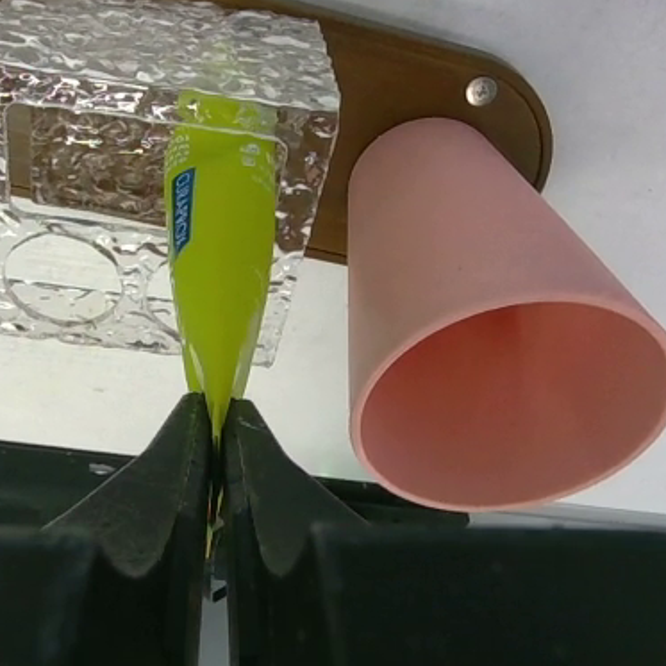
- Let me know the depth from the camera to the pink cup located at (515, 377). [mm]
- ~242 mm.
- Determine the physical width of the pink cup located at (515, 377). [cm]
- ~11.5 cm.
